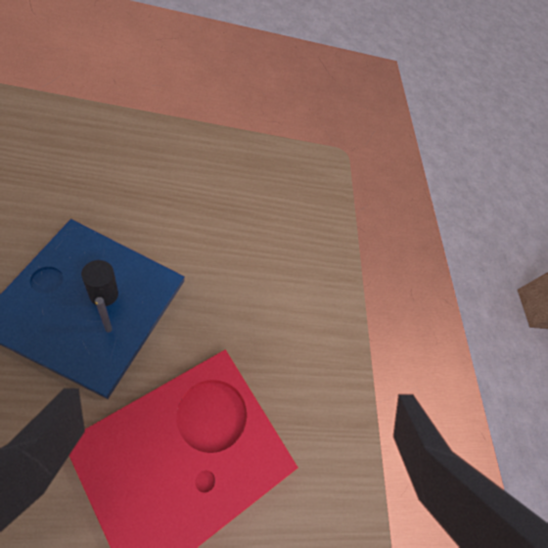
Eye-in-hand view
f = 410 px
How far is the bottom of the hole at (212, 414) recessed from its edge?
Roughly 8 millimeters.

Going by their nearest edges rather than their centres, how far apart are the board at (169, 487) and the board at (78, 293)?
Roughly 10 millimeters.

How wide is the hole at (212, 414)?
Roughly 43 millimeters.

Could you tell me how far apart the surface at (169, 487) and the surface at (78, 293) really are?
Roughly 132 millimeters.

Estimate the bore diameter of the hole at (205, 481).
Roughly 11 millimeters.

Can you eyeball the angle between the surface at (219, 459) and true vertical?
Roughly 90°.

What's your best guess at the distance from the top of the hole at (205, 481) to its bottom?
Roughly 5 millimeters.

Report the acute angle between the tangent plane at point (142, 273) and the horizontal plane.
Roughly 0°.

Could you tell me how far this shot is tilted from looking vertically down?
Roughly 31°.

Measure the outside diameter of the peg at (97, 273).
Roughly 18 millimeters.

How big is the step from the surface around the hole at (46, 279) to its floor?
Roughly 4 millimeters.

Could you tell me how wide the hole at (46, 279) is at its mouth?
Roughly 19 millimeters.

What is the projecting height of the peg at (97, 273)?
Roughly 30 millimeters.

